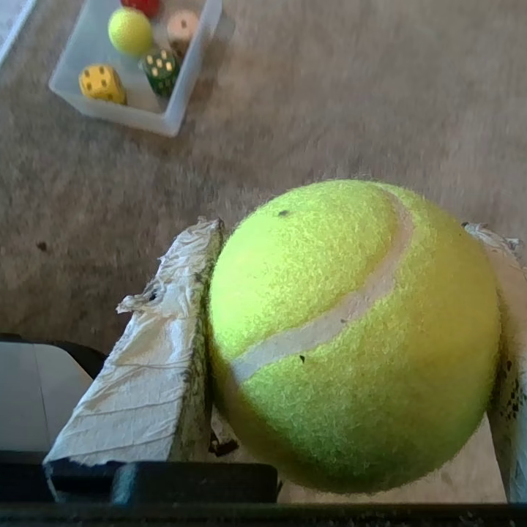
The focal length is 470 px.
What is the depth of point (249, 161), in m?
0.723
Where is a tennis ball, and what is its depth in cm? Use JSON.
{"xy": [129, 26], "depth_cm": 70.7}
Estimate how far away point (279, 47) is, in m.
0.768
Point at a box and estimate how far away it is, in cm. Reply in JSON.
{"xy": [152, 114], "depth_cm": 67.1}
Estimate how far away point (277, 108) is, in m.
0.743
